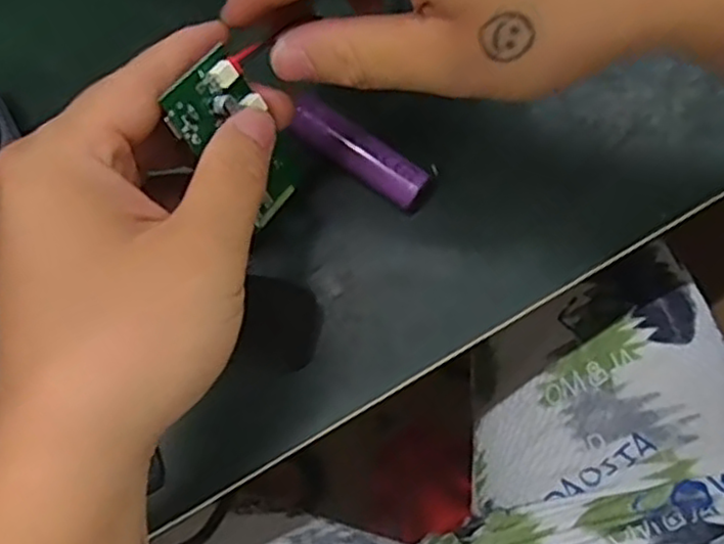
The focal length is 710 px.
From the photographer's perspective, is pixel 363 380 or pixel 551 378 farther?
pixel 551 378

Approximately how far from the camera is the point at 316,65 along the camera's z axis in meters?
0.225

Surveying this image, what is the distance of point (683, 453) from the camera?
436 millimetres

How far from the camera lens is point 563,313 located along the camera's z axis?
0.497m

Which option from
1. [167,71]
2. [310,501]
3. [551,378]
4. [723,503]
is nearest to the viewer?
[167,71]

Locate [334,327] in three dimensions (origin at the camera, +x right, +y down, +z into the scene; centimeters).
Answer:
(-1.2, 2.4, 30.6)

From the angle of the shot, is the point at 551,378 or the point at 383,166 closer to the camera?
the point at 383,166

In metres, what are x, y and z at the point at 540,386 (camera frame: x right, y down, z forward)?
(0.124, 0.079, 0.496)

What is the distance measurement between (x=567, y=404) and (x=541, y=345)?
4.8 cm

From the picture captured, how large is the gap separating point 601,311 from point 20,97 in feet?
1.223

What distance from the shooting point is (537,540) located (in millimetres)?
438

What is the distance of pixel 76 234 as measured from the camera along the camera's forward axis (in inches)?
7.34

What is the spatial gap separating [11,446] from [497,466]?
1.241 feet

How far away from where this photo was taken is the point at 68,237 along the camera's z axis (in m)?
0.186

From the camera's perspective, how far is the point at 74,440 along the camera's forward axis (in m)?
0.181

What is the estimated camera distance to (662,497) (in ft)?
1.419

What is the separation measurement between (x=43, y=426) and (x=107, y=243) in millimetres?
49

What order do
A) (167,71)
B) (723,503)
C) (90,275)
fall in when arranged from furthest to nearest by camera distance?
1. (723,503)
2. (167,71)
3. (90,275)

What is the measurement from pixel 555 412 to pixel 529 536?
0.274 feet

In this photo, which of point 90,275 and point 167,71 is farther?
point 167,71

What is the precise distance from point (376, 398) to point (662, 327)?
26.1 cm

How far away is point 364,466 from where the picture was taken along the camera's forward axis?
39.66 inches

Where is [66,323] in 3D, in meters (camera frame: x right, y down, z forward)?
(-0.076, 0.013, 0.184)
